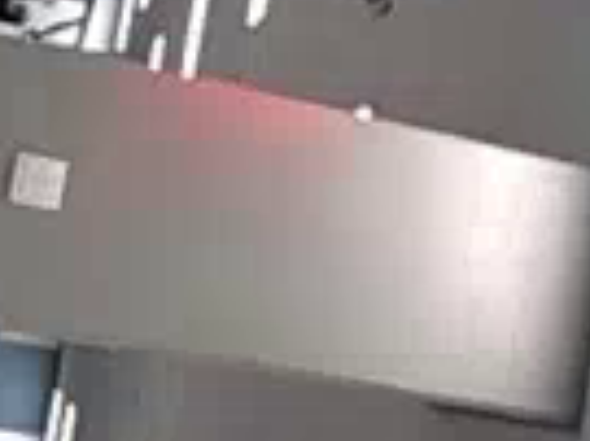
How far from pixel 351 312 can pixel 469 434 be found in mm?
921

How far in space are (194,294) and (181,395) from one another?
13.832 ft

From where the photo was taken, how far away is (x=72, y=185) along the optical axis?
2186 millimetres

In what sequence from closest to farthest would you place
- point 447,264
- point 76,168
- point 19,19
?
point 76,168 < point 447,264 < point 19,19

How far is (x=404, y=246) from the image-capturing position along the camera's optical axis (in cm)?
245.5

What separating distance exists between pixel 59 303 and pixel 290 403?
2525 millimetres

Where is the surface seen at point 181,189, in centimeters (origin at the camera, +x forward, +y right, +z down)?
(227.4, -27.6, -7.2)

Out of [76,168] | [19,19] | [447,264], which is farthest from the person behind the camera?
[19,19]

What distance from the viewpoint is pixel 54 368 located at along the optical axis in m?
6.773

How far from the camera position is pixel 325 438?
4071 millimetres

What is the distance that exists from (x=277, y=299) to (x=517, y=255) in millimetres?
657

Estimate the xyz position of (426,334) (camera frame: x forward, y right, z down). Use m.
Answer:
(2.458, 0.322, 0.291)

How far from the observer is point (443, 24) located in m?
3.878

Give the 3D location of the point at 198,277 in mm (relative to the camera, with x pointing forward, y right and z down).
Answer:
(2269, -234, 137)

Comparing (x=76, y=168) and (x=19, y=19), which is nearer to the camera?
(x=76, y=168)

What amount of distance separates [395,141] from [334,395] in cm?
188.6

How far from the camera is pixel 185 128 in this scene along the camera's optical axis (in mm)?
2292

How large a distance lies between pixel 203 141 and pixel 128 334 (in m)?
0.495

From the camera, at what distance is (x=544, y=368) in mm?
2565

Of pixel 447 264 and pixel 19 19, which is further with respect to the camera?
pixel 19 19

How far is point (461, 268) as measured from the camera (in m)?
2.505

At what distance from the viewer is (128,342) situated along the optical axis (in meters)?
2.199

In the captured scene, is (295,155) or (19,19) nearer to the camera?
(295,155)
